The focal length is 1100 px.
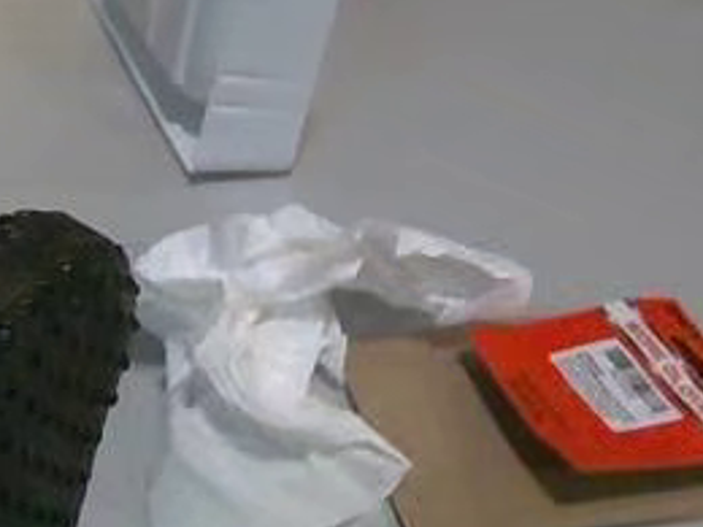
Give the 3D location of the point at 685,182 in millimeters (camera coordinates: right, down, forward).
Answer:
(111, -27, 353)

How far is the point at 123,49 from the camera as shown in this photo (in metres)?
0.363

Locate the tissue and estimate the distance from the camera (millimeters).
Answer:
(277, 355), 230 millimeters

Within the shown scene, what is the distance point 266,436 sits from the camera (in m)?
0.214

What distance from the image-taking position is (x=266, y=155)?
0.310 meters

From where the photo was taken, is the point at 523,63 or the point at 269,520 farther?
the point at 523,63

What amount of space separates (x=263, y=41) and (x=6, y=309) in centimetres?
22.3

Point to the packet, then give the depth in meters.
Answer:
[617, 385], 0.244 meters

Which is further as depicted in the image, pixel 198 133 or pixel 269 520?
pixel 198 133

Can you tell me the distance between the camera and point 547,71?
415 mm

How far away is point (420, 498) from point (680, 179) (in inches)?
7.06

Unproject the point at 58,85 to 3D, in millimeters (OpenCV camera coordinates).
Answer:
(-92, -56, 345)

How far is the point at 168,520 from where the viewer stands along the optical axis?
20.9 centimetres

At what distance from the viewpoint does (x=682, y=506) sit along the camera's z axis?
232 millimetres

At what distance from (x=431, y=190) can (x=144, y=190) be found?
0.275 ft

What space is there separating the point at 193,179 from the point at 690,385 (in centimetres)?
14.7

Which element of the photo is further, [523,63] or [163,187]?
[523,63]

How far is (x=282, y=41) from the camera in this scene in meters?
0.292

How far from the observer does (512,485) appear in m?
0.229
